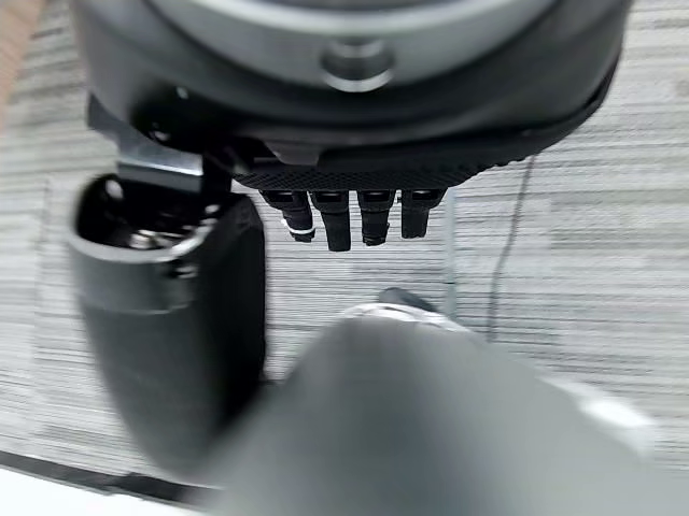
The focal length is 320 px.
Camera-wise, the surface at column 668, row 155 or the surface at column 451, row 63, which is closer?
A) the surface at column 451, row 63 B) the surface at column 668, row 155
A)
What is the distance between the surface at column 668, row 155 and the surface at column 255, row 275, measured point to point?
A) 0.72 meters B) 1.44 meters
A)
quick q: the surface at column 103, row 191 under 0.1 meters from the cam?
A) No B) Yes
B)
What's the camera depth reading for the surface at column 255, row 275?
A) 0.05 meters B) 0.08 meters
B)
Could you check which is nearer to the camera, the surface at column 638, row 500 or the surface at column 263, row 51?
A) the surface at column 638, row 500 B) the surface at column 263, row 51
B)
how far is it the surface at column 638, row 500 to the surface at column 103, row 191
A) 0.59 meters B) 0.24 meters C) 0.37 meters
B)
